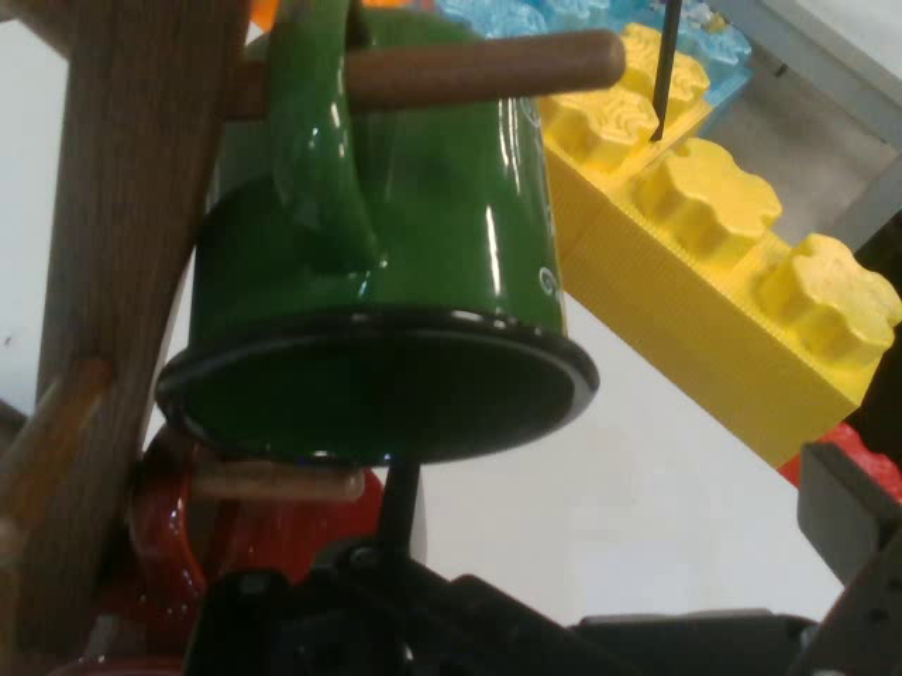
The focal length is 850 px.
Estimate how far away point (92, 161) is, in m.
0.139
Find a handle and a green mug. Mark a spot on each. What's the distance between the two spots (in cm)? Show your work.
Handle: pixel (314, 169), depth: about 13.6 cm
Green mug: pixel (377, 310), depth: about 14.1 cm
Offset in the image plane: about 2.4 cm
Depth offset = 14.1 - 13.6 = 0.5 cm
Straight-line distance = sqrt(offset in the image plane^2 + depth offset^2) = sqrt(2.4^2 + 0.5^2) = 2.5 cm
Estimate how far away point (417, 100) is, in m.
0.139
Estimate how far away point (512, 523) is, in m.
0.439
